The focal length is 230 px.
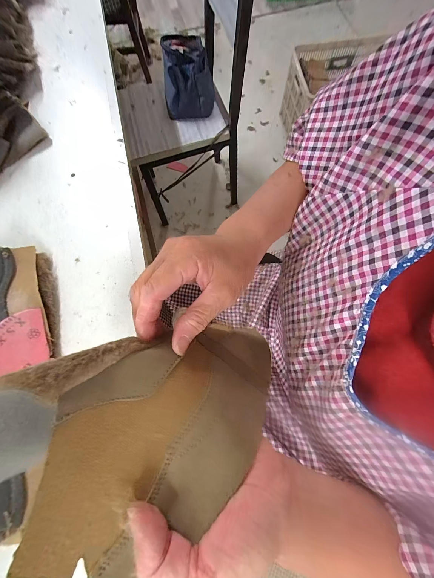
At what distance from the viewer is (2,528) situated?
0.769ft

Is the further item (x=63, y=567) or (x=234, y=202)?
(x=234, y=202)

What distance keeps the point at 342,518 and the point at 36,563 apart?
195mm

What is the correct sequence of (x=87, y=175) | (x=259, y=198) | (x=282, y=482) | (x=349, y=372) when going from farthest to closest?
(x=87, y=175) > (x=259, y=198) > (x=349, y=372) > (x=282, y=482)

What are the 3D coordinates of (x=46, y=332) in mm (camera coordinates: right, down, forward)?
(-232, 60, 308)

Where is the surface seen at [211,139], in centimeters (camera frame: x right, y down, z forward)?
(-2.0, -54.0, 82.0)

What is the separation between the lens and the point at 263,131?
1.345 m

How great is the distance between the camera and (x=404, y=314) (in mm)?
194

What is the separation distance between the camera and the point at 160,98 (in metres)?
0.893

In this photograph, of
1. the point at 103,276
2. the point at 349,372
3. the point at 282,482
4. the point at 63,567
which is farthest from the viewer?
the point at 103,276

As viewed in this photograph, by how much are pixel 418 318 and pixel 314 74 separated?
1472 mm

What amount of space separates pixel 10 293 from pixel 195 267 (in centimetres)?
29.7

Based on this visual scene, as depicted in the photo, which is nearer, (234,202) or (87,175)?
(87,175)

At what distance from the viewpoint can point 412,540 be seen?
0.164 meters

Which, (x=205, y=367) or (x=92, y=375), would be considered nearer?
(x=92, y=375)

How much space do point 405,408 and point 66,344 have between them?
0.385m

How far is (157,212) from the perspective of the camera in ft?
3.602

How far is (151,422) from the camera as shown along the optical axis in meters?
0.149

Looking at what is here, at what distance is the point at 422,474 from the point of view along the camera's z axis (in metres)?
0.157

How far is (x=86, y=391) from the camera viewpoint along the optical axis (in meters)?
0.139

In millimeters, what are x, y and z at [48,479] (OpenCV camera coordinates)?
(-92, 104, 124)

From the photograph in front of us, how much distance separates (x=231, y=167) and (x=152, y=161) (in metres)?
0.339

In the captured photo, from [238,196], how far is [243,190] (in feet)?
0.138
